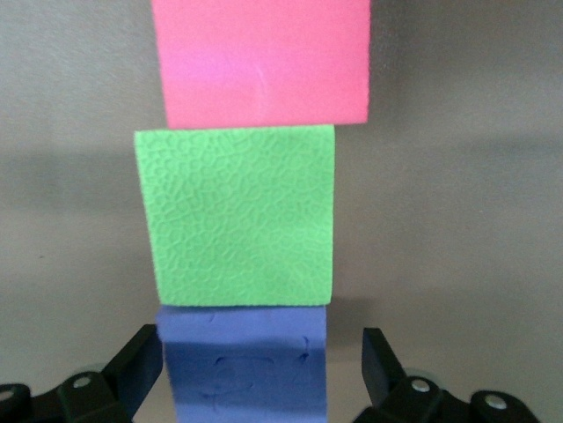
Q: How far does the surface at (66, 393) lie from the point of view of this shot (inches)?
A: 3.9 in
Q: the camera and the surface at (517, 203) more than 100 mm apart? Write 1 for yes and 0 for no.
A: 1
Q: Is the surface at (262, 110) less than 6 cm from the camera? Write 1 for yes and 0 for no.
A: 0
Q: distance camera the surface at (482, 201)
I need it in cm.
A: 16.0 cm
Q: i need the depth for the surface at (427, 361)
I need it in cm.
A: 19.0 cm
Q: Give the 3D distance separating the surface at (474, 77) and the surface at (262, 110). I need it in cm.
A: 9.7 cm
